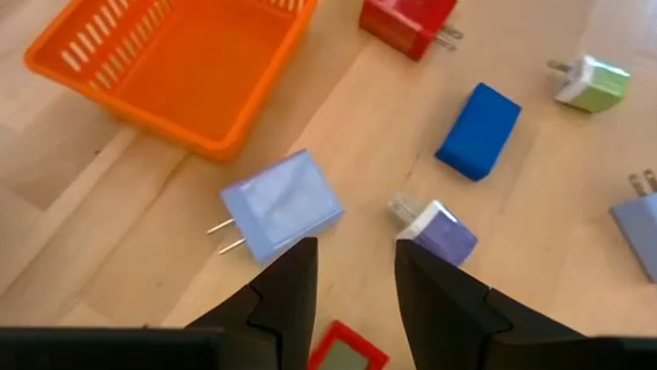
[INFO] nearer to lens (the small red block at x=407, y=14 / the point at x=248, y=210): the point at x=248, y=210
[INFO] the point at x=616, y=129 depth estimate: 28.9 centimetres
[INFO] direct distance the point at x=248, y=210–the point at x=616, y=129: 27.9 centimetres
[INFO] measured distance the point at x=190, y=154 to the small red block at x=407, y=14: 17.4 centimetres
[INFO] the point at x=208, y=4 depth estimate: 27.4 centimetres
